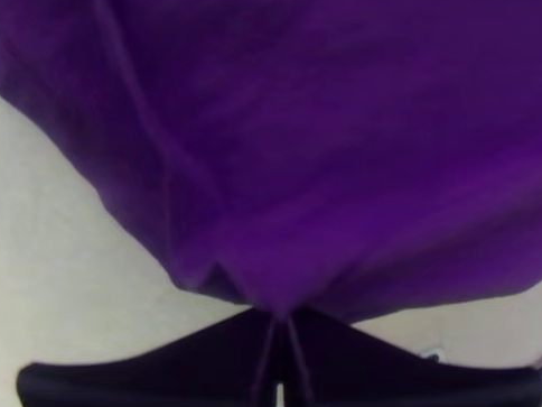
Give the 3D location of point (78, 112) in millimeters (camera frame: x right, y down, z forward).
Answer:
(-53, -25, 96)

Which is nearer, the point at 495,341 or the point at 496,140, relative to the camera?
the point at 496,140

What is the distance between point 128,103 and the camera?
0.317 feet

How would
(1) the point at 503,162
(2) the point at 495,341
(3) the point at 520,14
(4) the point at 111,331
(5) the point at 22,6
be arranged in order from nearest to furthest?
(5) the point at 22,6 < (3) the point at 520,14 < (1) the point at 503,162 < (4) the point at 111,331 < (2) the point at 495,341

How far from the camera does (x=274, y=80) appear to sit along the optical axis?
10.1cm

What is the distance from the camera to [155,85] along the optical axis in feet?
0.32

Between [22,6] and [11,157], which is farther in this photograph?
[11,157]

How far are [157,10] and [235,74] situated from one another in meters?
0.03

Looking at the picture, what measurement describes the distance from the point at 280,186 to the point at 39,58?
0.261 ft

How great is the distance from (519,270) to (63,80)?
18.2 cm

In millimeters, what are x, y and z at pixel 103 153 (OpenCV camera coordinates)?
(-48, -15, 104)

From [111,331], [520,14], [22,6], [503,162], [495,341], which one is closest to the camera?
[22,6]

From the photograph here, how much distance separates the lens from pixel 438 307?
165mm

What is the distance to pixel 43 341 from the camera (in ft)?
0.49

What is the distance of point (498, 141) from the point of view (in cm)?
11.9

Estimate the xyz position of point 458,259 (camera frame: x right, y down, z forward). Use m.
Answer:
(0.070, 0.021, 0.132)

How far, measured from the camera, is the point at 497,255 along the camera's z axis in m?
0.14

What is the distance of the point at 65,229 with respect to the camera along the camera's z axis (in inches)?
4.77

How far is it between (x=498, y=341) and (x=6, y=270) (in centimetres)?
25.9

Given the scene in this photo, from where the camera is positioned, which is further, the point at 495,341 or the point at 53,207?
the point at 495,341

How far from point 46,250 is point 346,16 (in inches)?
5.01

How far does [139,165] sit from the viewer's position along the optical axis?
105 mm

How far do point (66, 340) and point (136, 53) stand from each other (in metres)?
0.13
